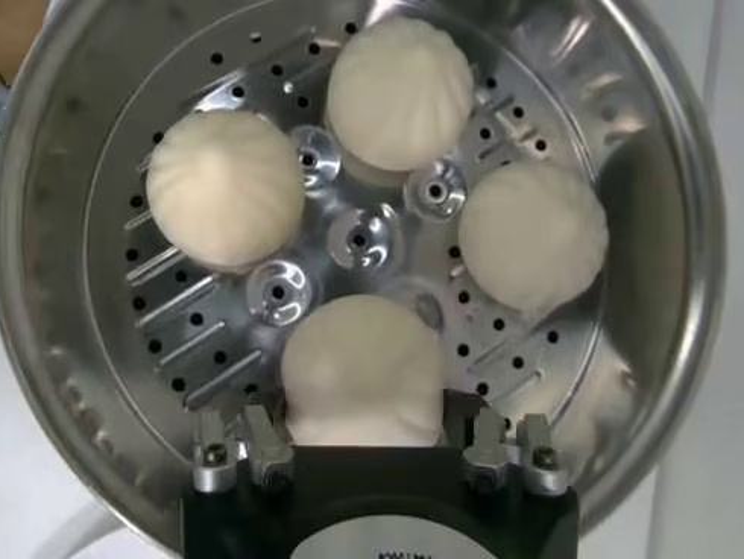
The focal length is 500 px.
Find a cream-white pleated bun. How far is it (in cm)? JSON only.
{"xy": [223, 186], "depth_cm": 21.9}
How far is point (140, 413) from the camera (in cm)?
24.2
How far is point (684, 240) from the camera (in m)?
0.218
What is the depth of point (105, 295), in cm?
24.8
